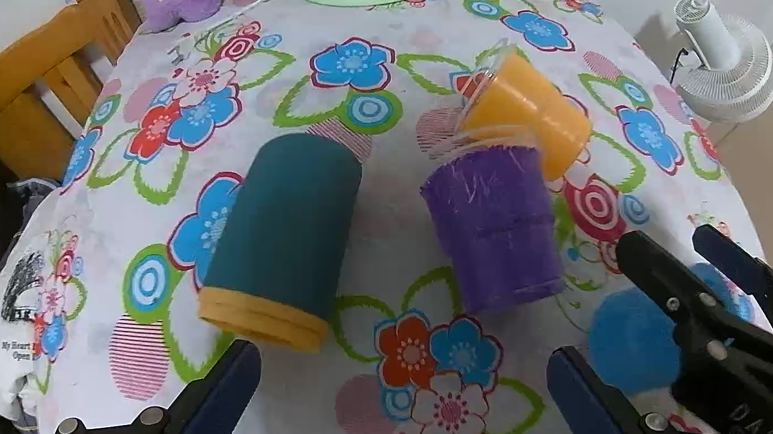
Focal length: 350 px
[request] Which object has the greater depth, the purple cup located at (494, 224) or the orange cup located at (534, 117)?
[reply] The orange cup
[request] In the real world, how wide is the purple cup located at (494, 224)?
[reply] About 5.9 centimetres
